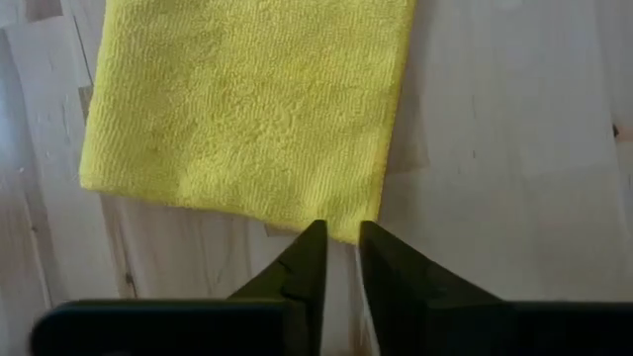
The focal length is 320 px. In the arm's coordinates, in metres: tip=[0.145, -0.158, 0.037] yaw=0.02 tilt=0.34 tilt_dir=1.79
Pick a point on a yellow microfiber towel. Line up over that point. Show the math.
Yellow microfiber towel: at (247, 85)
Going straight down, the gripper lands at: (347, 220)
Error right in the image ≈ -0.046 m
Error up in the image ≈ 0.064 m
Image right, in the arm's axes = (cos(yaw), sin(yaw)) = (cos(0.02), sin(0.02)) = (1.000, 0.020)
Image up, in the arm's axes = (-sin(yaw), cos(yaw)) = (-0.020, 1.000)
Move = error right × image right + error up × image up = -0.046 × (1.000, 0.020) + 0.064 × (-0.020, 1.000) = (-0.047, 0.063) m
Target = tip + move = (0.145, -0.158) + (-0.047, 0.063) = (0.098, -0.095) m
Length of the move = √((-0.047)² + 0.063²) = 0.079 m
Lined up already (within 0.02 m)? 0.079 ≥ 0.02, so no
